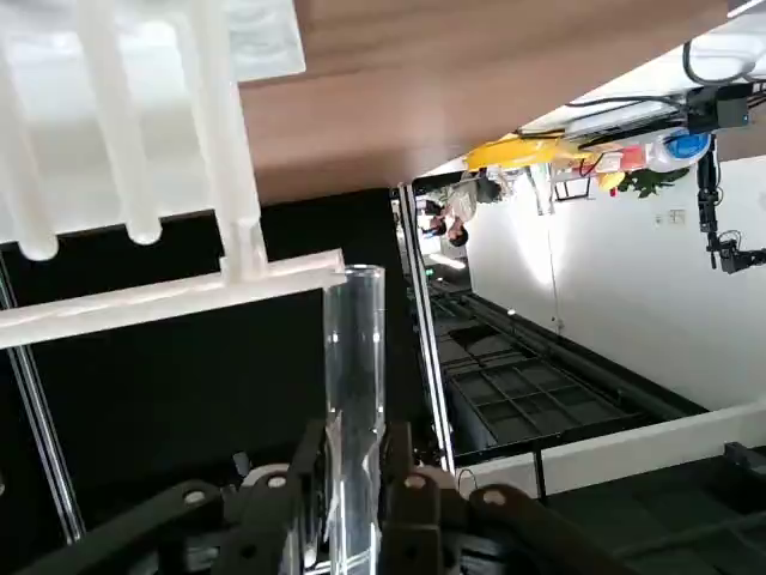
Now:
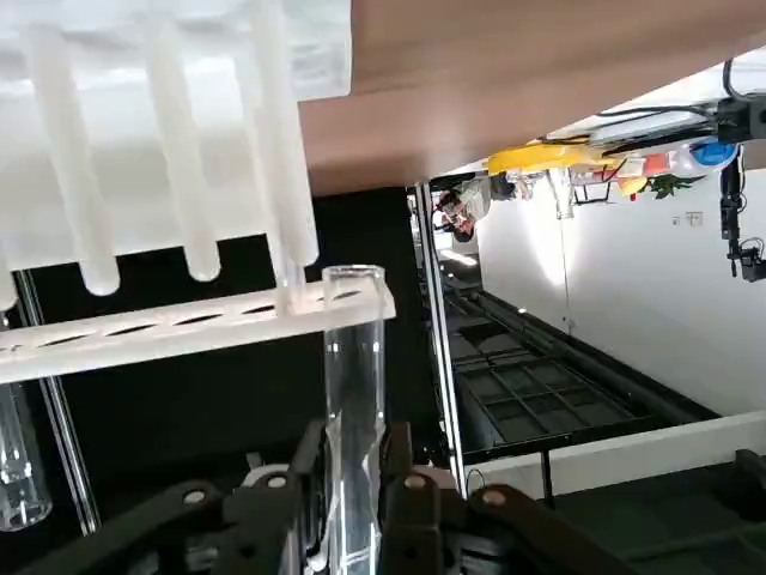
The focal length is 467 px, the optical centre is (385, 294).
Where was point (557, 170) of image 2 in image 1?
[537, 167]
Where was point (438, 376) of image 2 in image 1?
[427, 378]
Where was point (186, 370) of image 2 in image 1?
[171, 378]
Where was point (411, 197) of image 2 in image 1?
[395, 200]
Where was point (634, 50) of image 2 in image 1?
[591, 30]
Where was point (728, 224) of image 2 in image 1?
[706, 217]
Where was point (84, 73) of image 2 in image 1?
[16, 42]
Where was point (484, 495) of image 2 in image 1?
on the gripper
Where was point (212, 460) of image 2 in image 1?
[200, 468]
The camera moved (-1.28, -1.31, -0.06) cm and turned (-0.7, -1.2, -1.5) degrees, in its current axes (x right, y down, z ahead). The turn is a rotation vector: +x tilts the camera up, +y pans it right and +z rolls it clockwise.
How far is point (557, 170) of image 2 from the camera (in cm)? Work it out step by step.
In image 1: (537, 167)
Lens distortion: small
With the camera's turn undone = (537, 167) rotated by (0.7, 1.2, 1.5) degrees = (552, 164)
Parallax in y = 164 - 170 = -6 px, too small to triangulate
Depth ≈ 100.4 cm
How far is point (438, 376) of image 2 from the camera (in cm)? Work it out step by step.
In image 1: (427, 378)
Lens distortion: small
With the camera's turn undone = (427, 378) rotated by (0.7, 1.2, 1.5) degrees = (435, 373)
Parallax in x = 435 - 438 = -3 px, too small to triangulate
Depth ≈ 144.9 cm
